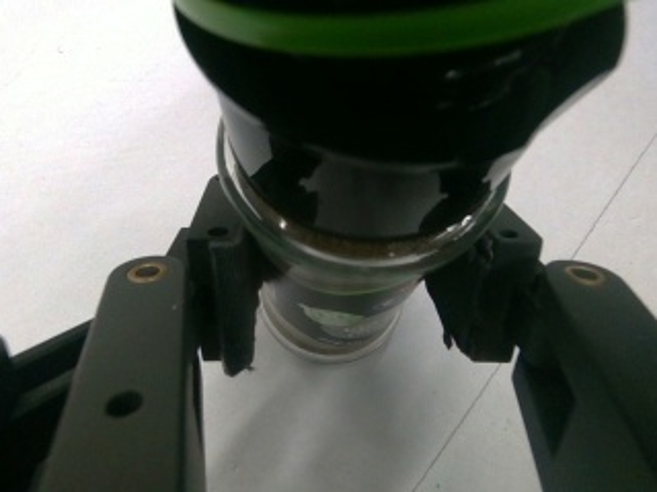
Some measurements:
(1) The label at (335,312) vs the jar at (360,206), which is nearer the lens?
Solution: The jar is closer.
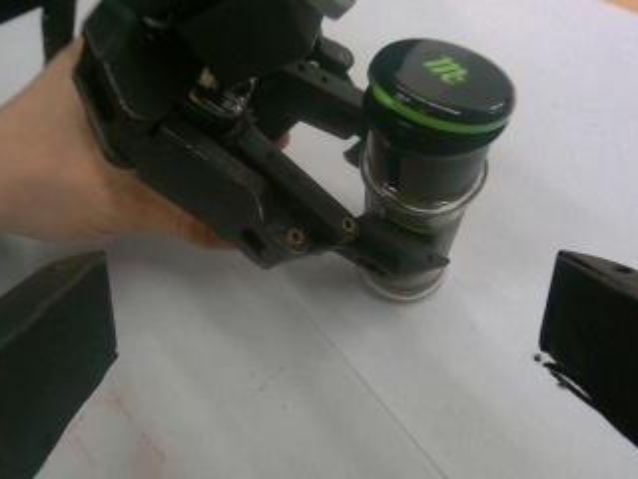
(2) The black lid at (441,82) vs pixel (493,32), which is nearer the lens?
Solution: The black lid at (441,82) is closer.
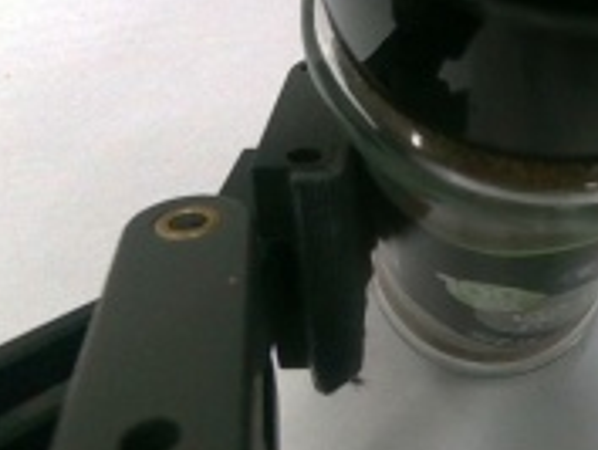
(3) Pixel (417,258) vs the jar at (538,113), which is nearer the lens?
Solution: The jar at (538,113) is closer.
